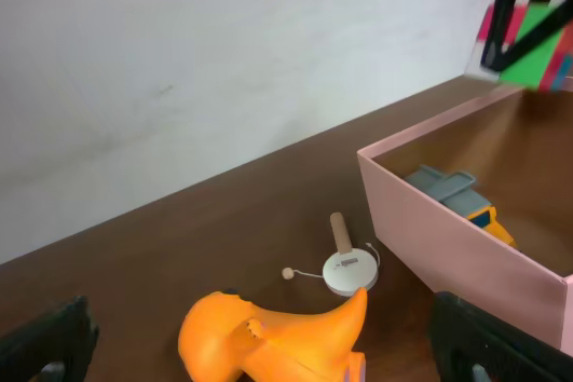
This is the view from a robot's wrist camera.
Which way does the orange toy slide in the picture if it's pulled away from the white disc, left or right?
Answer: left
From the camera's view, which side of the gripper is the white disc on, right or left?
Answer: right
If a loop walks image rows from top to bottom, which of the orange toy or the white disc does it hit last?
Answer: the orange toy
